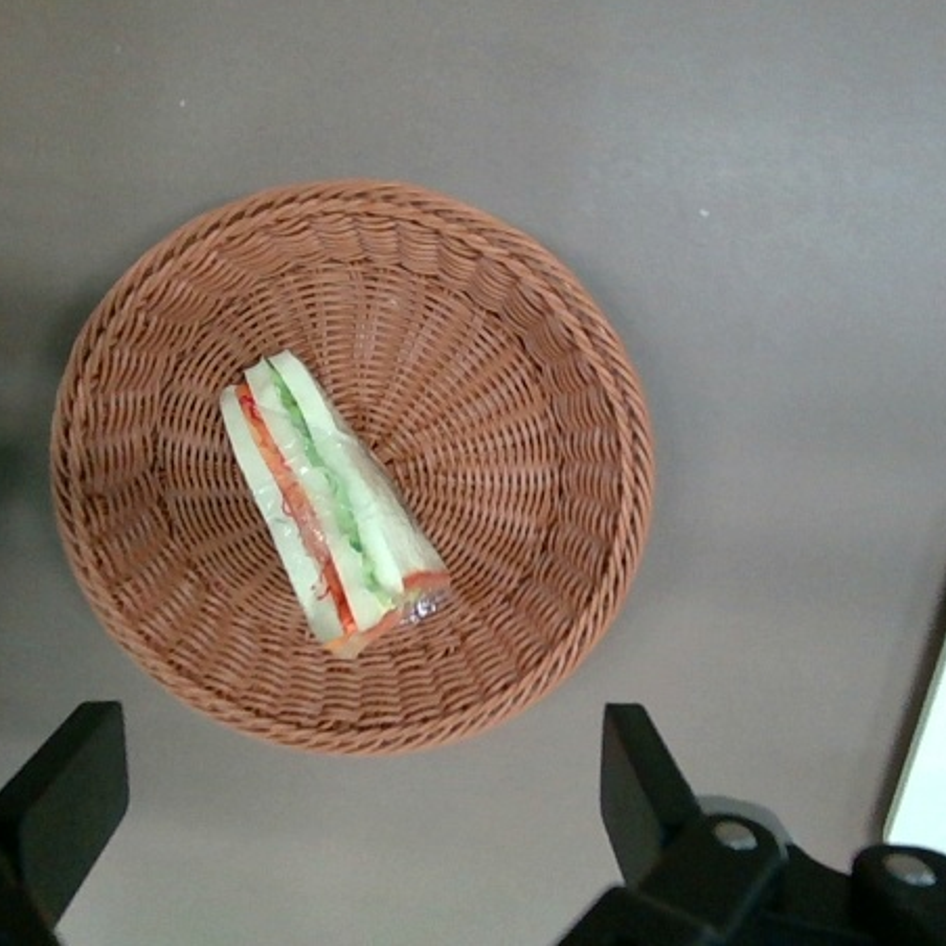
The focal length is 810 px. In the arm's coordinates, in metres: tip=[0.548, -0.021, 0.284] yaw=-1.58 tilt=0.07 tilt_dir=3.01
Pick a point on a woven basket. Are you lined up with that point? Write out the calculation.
Woven basket: at (459, 348)
Where the gripper would land: (408, 432)
Offset right in the image ≈ 0.027 m
Offset up in the image ≈ 0.043 m
Image right, in the arm's axes = (cos(yaw), sin(yaw)) = (cos(-1.58), sin(-1.58)) = (-0.009, -1.000)
Image up, in the arm's axes = (-sin(yaw), cos(yaw)) = (1.000, -0.009)
Move = offset right × image right + offset up × image up = 0.027 × (-0.009, -1.000) + 0.043 × (1.000, -0.009) = (0.043, -0.027) m
Target = tip + move = (0.548, -0.021) + (0.043, -0.027) = (0.591, -0.048) m
Distance to move = √(0.043² + (-0.027)²) = 0.051 m
Lined up (within 0.02 m)? 0.051 ≥ 0.02, so no
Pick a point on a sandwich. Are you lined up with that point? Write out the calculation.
Sandwich: at (367, 574)
Where the gripper would land: (408, 432)
Offset right in the image ≈ -0.016 m
Offset up in the image ≈ -0.040 m
Image right, in the arm's axes = (cos(yaw), sin(yaw)) = (cos(-1.58), sin(-1.58)) = (-0.009, -1.000)
Image up, in the arm's axes = (-sin(yaw), cos(yaw)) = (1.000, -0.009)
Move = offset right × image right + offset up × image up = -0.016 × (-0.009, -1.000) + (-0.040) × (1.000, -0.009) = (-0.040, 0.016) m
Target = tip + move = (0.548, -0.021) + (-0.040, 0.016) = (0.508, -0.005) m
Distance to move = √((-0.040)² + 0.016²) = 0.043 m
Lined up (within 0.02 m)? 0.043 ≥ 0.02, so no
